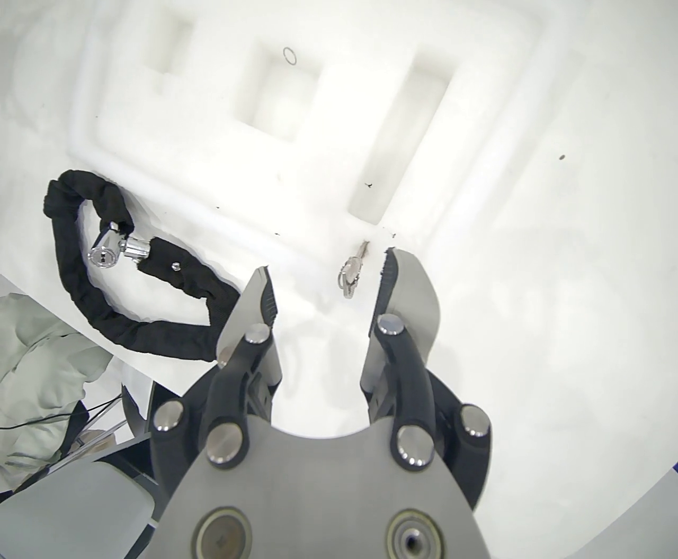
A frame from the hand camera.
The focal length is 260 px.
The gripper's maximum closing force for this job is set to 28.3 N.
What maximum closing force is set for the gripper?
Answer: 28.3 N
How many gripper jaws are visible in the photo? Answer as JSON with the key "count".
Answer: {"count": 2}
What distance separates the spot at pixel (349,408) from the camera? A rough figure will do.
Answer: 237mm.
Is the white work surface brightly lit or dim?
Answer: Brightly lit
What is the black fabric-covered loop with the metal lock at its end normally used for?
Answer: Securing a bicycle
